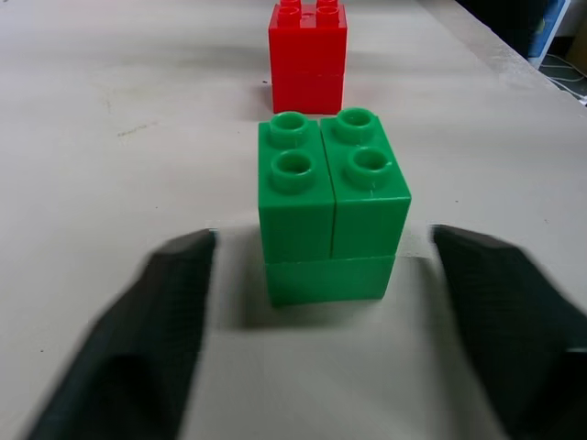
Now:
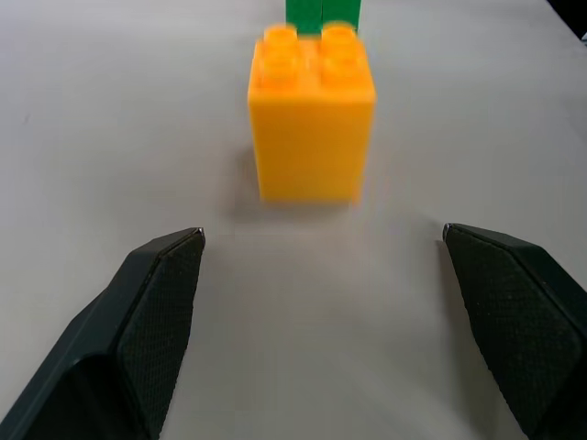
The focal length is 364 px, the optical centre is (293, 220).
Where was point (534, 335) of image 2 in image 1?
on the gripper
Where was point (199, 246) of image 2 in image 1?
on the gripper
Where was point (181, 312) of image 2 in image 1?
on the gripper
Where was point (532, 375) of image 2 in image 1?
on the gripper
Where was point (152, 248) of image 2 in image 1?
on the gripper
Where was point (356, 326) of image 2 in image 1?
out of view
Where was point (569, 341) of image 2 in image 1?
on the gripper
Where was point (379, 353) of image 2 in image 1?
out of view
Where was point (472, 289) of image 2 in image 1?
on the gripper
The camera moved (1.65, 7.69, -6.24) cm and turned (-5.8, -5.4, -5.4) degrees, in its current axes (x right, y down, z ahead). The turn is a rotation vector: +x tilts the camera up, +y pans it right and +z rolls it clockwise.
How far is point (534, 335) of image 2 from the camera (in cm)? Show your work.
Match in image 1: it moves with the camera, so can't triangulate
Depth by eye ≈ 6.3 cm
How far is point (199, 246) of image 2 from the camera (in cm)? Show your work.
Match in image 1: it moves with the camera, so can't triangulate
Depth by eye ≈ 9.9 cm
